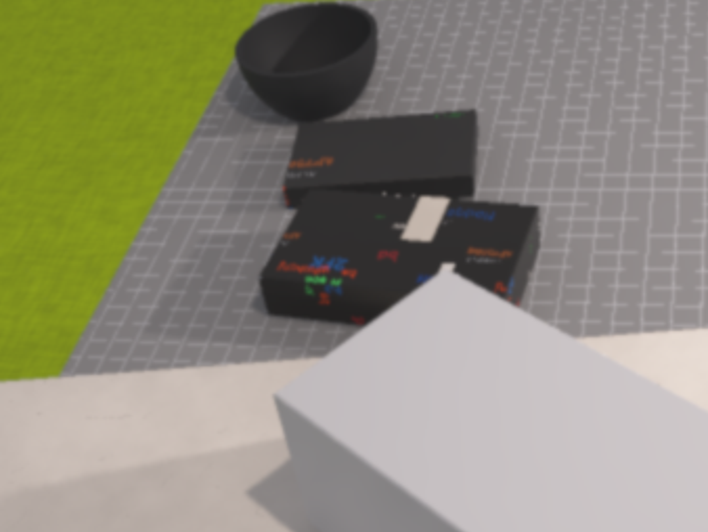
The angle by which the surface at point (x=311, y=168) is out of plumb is 90 degrees.
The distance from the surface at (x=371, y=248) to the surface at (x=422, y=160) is 8.7cm.
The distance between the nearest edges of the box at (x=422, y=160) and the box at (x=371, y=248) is 1.8cm.
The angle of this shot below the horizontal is 38 degrees.
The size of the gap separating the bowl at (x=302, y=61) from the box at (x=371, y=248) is 8.8cm.
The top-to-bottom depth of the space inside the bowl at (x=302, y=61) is 3.7cm.
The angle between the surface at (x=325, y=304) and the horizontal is 90 degrees.
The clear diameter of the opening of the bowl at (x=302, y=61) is 7.7cm.
